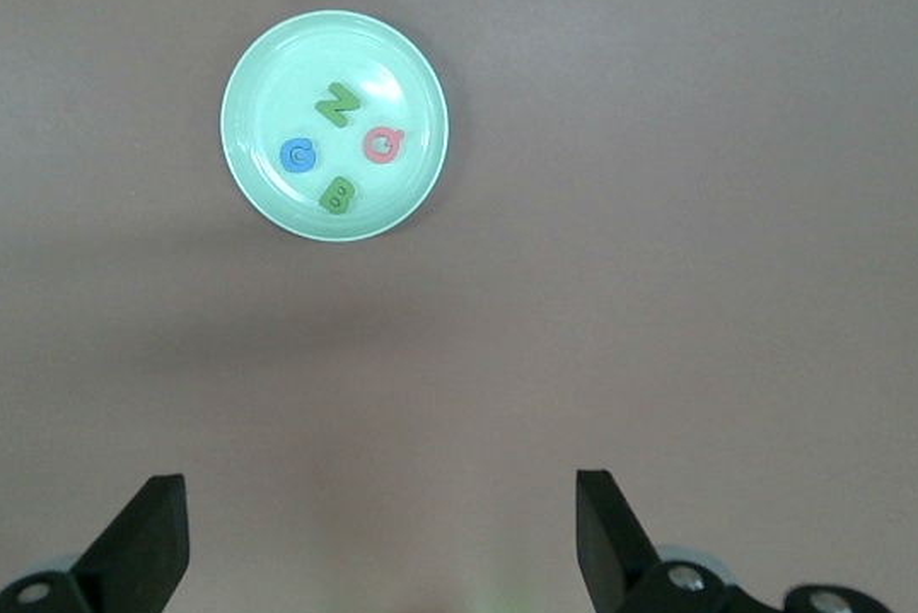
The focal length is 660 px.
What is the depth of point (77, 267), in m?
0.63
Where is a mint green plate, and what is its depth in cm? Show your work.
Location: (331, 113)
Opposite edges: (335, 12), (335, 241)
Span in the image = 241 - 12 = 229 px
Actual span: about 19.8 cm
Depth = focal length * actual span / span in the image = 660 * 19.8 / 229 = 57.1 cm
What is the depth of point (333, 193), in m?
0.60
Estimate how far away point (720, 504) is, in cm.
66.8
